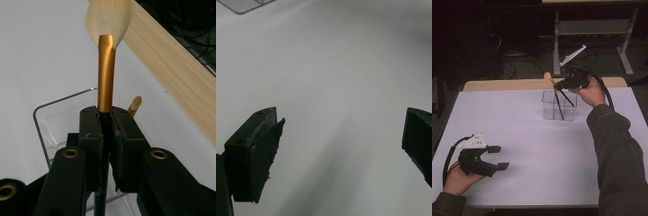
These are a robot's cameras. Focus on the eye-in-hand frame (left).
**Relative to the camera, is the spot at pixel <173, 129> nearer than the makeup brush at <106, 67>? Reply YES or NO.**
NO

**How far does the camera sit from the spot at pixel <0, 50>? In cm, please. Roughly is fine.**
31 cm

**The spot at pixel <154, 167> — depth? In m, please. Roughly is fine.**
0.07 m

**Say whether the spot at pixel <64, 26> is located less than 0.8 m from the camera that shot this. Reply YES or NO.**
YES

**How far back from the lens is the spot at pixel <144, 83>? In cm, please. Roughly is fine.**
30 cm

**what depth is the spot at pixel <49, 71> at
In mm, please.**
297 mm

